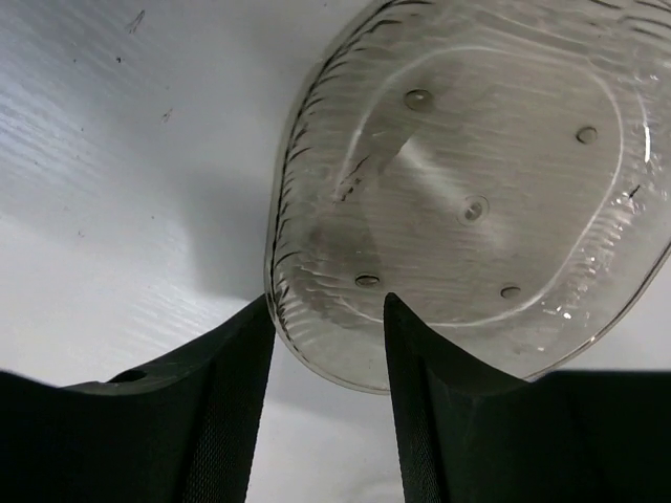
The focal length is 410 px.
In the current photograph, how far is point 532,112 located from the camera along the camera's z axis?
12.7 centimetres

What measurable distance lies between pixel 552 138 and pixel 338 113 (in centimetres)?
7.1

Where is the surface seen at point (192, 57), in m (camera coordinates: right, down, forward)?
(-0.040, -0.051, 0.108)

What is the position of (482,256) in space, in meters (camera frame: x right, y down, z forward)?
(0.052, 0.003, 0.155)

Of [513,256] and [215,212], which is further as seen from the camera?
[513,256]

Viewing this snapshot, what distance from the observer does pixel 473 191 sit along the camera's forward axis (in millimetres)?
139

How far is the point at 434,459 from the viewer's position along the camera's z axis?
67 mm

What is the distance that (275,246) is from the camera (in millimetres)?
138

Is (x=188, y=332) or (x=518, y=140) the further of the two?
(x=188, y=332)

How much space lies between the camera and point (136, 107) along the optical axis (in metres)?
0.111

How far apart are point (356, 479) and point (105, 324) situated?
15.4 cm

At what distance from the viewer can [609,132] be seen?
0.137 m

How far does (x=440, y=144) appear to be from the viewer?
12.7 cm

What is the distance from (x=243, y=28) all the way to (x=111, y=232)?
73mm

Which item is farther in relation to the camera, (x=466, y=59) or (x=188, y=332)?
(x=188, y=332)

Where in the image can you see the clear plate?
[472,188]

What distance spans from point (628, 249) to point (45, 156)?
8.32 inches

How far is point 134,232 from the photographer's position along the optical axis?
0.129 m
